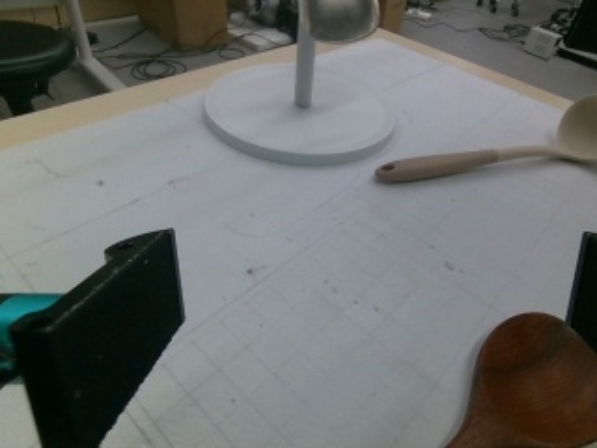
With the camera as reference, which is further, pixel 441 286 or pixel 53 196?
pixel 53 196

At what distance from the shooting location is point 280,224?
0.319 metres

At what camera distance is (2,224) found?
0.302 metres

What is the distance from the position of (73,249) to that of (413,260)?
23.9 cm

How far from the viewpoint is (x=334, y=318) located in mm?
258

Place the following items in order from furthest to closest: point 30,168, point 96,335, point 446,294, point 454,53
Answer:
point 454,53 > point 30,168 > point 446,294 > point 96,335

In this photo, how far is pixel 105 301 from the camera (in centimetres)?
6.9

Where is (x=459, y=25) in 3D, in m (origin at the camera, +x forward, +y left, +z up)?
(2.910, -1.206, 1.484)

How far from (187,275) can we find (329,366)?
11.2 cm

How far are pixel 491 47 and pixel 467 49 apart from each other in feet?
0.714

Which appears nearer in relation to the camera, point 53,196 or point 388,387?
point 388,387

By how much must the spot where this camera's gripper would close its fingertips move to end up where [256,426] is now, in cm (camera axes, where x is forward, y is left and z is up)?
(9.6, 4.1, -9.6)

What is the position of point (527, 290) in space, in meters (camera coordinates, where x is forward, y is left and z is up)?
(0.283, -0.168, -0.049)

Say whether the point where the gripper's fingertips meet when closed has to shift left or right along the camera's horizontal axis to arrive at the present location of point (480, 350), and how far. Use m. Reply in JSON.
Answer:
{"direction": "right", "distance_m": 0.089}

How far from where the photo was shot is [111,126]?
40.7cm

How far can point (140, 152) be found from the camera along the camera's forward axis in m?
0.378

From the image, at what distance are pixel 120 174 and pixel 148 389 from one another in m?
0.197

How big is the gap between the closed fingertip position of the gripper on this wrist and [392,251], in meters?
0.200

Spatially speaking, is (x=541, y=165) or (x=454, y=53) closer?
(x=541, y=165)

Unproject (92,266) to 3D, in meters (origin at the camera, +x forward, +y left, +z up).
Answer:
(0.280, 0.135, -0.028)

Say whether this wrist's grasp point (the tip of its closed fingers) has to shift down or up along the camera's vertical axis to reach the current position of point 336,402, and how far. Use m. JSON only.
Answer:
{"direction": "down", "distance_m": 0.089}

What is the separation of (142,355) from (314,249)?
8.90 inches

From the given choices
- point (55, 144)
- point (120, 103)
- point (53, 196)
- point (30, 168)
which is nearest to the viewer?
point (53, 196)

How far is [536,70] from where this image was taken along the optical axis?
2.375 m

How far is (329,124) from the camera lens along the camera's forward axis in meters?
0.419

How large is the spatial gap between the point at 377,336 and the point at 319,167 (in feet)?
0.595

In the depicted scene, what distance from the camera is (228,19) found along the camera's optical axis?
239.9cm
